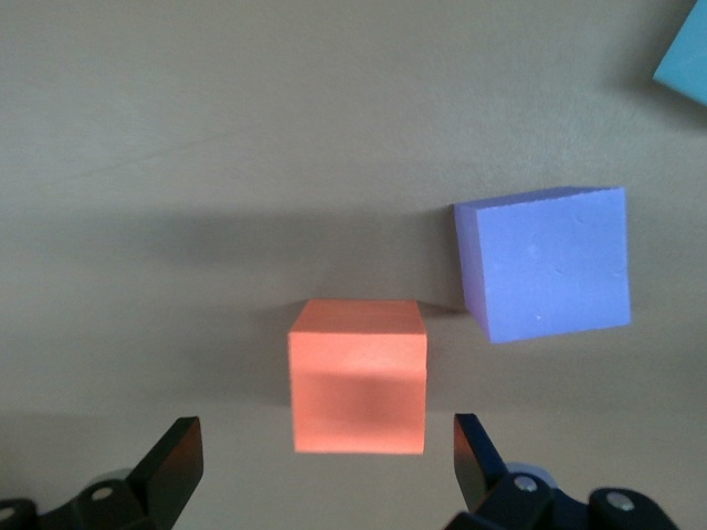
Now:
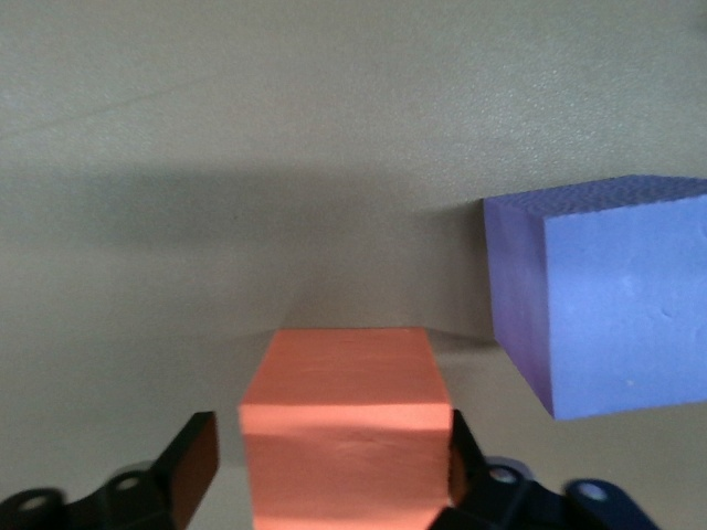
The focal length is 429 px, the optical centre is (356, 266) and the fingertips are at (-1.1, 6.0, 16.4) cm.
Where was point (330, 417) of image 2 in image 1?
[349, 341]
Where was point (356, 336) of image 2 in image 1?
[366, 304]
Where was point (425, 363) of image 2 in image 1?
[414, 317]
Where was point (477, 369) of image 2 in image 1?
[453, 329]
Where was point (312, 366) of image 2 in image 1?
[335, 317]
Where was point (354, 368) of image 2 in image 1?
[364, 319]
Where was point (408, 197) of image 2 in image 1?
[400, 203]
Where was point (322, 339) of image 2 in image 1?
[341, 305]
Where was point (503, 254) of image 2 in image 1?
[463, 239]
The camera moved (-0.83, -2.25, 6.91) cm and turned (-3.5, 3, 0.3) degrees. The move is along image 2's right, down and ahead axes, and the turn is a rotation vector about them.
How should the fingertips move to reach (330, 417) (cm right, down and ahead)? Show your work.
Match in image 1: (349, 341)
Lens distortion: small
With the camera's turn undone = (349, 341) rotated by (3.5, -3, -0.3) degrees = (327, 314)
Disparity in y = 314 − 417 = -103 px
Pixels from centre = 314 − 266 = 48 px
Depth = (focal length × move down − pixels from centre × move ahead) ÷ disparity = (429 × (-2.25) − 48 × 6.91) ÷ (-103) = (-965.25 − 331.68) ÷ (-103) = -1296.93 ÷ (-103) = 12.6 cm
Right of the camera = (x − centre x) × depth ÷ focal length = (330 − 356) × 12.6 ÷ 429 = -0.8 cm
Down from the camera = (y − centre y) × depth ÷ focal length = (417 − 266) × 12.6 ÷ 429 = 4.4 cm
From the fingertips = (right, down, depth) − fingertips = (-0.8, 4.4, 12.6) − (-1.1, 6.0, 16.4) = (0.3, -1.6, -3.8) cm
Between the fingers? no
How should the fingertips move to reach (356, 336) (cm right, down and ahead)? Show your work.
Match in image 1: (366, 304)
Lens distortion: small
With the camera's turn undone = (366, 304) rotated by (3.5, -3, -0.3) degrees = (344, 278)
Disparity in y = 278 − 336 = -58 px
Pixels from centre = 278 − 266 = 12 px
Depth = (focal length × move down − pixels from centre × move ahead) ÷ disparity = (429 × (-2.25) − 12 × 6.91) ÷ (-58) = (-965.25 − 82.92) ÷ (-58) = -1048.17 ÷ (-58) = 18.1 cm
Right of the camera = (x − centre x) × depth ÷ focal length = (356 − 356) × 18.1 ÷ 429 = 0.0 cm
Down from the camera = (y − centre y) × depth ÷ focal length = (336 − 266) × 18.1 ÷ 429 = 3.0 cm
From the fingertips = (right, down, depth) − fingertips = (0.0, 3.0, 18.1) − (-1.1, 6.0, 16.4) = (1.1, -3.0, 1.7) cm
Between the fingers? no
